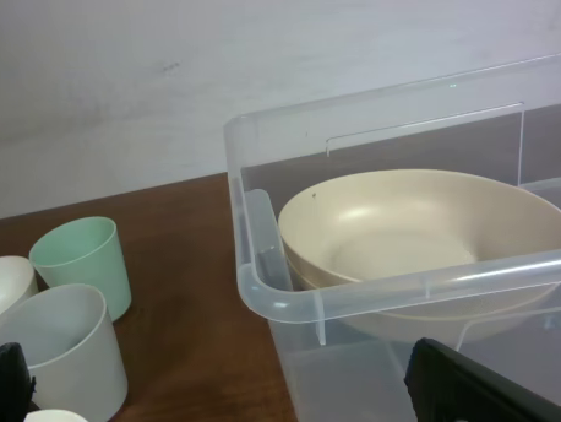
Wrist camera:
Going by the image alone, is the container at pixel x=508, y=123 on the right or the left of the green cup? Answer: right
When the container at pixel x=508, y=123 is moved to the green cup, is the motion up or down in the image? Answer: down
